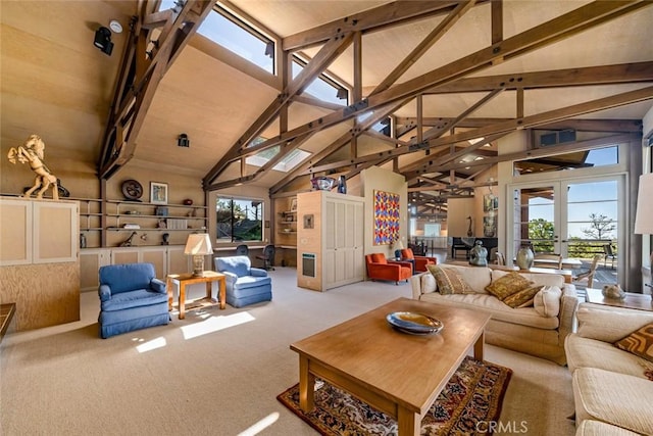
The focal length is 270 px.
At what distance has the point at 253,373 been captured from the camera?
249 centimetres

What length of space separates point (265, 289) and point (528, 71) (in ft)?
17.6

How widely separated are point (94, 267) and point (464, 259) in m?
11.0

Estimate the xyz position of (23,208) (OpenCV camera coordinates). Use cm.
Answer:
(-398, -12, 350)

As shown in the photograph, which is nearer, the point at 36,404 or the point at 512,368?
the point at 36,404

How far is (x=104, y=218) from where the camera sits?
616cm

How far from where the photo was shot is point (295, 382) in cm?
235

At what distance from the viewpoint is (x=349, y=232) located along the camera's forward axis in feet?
21.6

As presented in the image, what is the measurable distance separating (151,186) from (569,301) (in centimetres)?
832

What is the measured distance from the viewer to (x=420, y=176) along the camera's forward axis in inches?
339

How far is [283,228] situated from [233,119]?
15.0ft

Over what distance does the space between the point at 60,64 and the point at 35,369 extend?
13.5ft

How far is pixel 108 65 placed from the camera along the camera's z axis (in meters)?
4.22

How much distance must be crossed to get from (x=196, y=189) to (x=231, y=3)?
5.00m

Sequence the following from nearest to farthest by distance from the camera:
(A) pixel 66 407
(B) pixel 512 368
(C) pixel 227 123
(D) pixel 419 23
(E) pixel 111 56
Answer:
(A) pixel 66 407 < (B) pixel 512 368 < (D) pixel 419 23 < (E) pixel 111 56 < (C) pixel 227 123

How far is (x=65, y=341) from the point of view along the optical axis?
123 inches

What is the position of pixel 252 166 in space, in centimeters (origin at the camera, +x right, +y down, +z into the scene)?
(-225, -155, 809)

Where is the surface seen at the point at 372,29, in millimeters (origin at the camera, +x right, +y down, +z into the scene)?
(643, -2616, 3691)

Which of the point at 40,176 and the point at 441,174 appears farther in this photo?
the point at 441,174

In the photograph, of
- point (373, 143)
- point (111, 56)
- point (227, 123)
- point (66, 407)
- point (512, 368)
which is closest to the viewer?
point (66, 407)

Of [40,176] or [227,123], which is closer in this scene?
[40,176]

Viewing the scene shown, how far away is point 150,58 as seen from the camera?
11.6 ft

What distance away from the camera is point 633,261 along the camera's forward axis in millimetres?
5062
